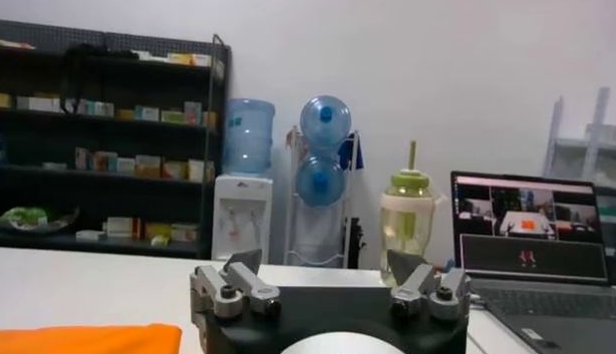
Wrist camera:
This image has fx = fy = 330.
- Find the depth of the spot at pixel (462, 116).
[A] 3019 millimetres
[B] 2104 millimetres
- [B] 2104 millimetres
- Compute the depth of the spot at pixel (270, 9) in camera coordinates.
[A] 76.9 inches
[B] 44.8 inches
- [A] 76.9 inches
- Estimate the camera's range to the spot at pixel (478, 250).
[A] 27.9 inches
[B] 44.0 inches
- [A] 27.9 inches
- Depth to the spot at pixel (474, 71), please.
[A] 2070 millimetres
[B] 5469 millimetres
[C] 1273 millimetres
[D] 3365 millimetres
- [A] 2070 millimetres
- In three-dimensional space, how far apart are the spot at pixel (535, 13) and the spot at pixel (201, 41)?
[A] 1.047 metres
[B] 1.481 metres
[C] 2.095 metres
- [C] 2.095 metres
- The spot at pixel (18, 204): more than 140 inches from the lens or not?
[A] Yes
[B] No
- [B] No
